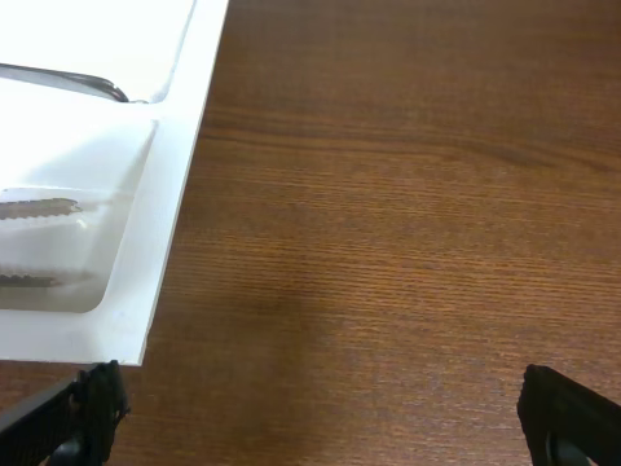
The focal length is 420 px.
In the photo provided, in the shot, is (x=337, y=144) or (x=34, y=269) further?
(x=337, y=144)

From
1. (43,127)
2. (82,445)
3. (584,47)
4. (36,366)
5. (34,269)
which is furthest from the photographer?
(584,47)

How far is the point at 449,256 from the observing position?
215mm

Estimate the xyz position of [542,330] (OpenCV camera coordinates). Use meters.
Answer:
(0.110, 0.046, 0.197)

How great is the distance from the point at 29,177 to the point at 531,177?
0.282m

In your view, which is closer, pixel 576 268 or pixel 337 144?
pixel 576 268

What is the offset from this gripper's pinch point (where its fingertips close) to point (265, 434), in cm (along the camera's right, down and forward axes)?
(-1.9, 4.7, 7.5)

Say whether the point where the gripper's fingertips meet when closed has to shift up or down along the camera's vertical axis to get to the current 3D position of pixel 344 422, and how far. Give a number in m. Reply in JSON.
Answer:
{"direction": "down", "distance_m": 0.044}

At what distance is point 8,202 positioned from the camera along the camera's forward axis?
0.210 m

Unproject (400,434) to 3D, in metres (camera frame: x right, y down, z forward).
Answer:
(0.037, 0.083, 0.172)

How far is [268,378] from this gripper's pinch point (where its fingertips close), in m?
0.093

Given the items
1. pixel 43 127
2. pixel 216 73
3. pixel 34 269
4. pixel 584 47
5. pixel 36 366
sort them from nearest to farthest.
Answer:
1. pixel 36 366
2. pixel 34 269
3. pixel 43 127
4. pixel 216 73
5. pixel 584 47

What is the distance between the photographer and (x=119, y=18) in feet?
0.835

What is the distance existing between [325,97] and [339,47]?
5.2 centimetres

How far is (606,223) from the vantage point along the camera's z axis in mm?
229

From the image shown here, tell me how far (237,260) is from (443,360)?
0.107 metres

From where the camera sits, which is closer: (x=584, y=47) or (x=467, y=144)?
(x=467, y=144)

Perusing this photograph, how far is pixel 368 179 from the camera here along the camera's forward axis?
23.8 cm

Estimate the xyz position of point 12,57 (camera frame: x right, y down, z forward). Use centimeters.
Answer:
(-19.5, -11.5, 27.3)

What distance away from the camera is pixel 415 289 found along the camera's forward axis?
205 millimetres

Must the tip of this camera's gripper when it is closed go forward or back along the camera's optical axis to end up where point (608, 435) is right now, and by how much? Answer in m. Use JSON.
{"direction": "back", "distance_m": 0.029}

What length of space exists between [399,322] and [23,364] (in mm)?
166

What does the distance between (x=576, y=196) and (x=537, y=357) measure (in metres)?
0.104

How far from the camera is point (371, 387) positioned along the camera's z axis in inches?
7.12

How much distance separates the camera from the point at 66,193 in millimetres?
222

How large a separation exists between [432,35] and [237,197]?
199 millimetres

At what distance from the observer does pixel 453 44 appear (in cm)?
30.4
